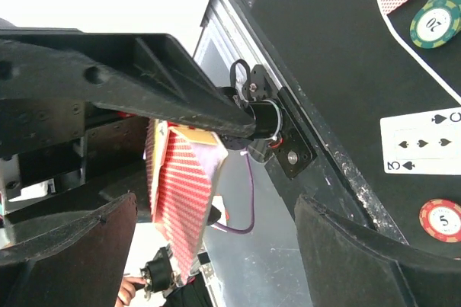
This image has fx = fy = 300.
Q1. Would a straight-line move of 17 cm from the gripper's fingertips be too short to reach the red chip? Answer in JSON.
A1. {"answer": true}

Q2. To bring the playing card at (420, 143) into line with the stationary gripper, toward which side of the picture should it be moved? Answer in JSON.
A2. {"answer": "left"}

Q3. Tell me whether the playing card needs to go down or up in the image to reach the red chip. Answer in JSON.
A3. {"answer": "down"}

